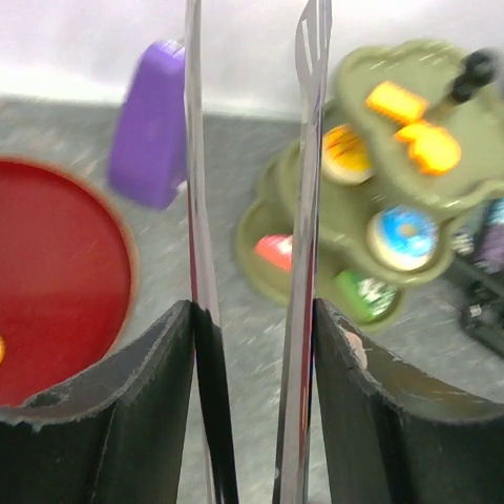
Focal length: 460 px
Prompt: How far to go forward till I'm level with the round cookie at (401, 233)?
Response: About 0.226 metres

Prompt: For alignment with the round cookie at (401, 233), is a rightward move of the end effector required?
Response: Yes

